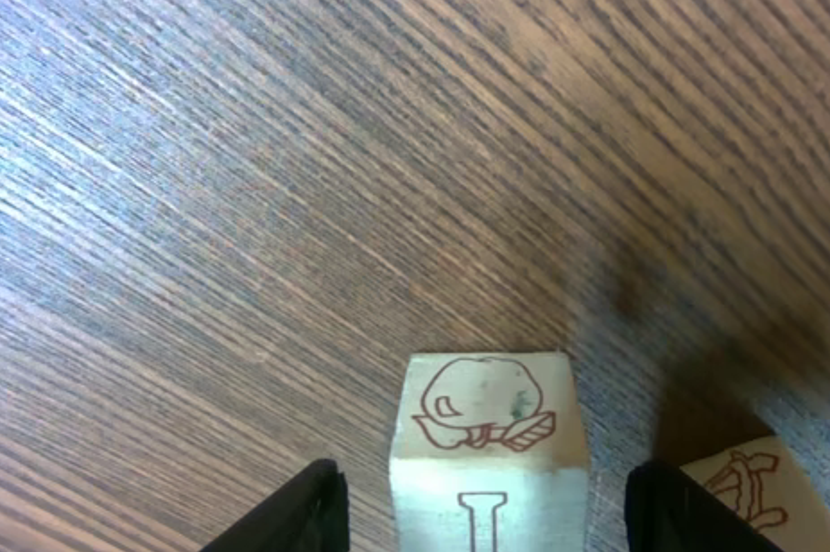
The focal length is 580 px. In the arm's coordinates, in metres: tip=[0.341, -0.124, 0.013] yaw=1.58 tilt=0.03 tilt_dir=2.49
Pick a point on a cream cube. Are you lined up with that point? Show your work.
Cream cube: at (488, 445)
Spot straight below the gripper: (491, 490)
Gap right in the image ≈ -0.001 m
Gap up in the image ≈ 0.011 m
Image right, in the arm's axes = (cos(yaw), sin(yaw)) = (cos(1.58), sin(1.58)) = (-0.009, 1.000)
Image up, in the arm's axes = (-sin(yaw), cos(yaw)) = (-1.000, -0.009)
Move = gap right · image right + gap up · image up = -0.001 · (-0.009, 1.000) + 0.011 · (-1.000, -0.009) = (-0.011, -0.001) m
Target = tip + move = (0.341, -0.124) + (-0.011, -0.001) = (0.330, -0.125) m
Length of the move = √((-0.011)² + (-0.001)²) = 0.011 m
Lined up (within 0.02 m)? 0.011 < 0.02, so yes
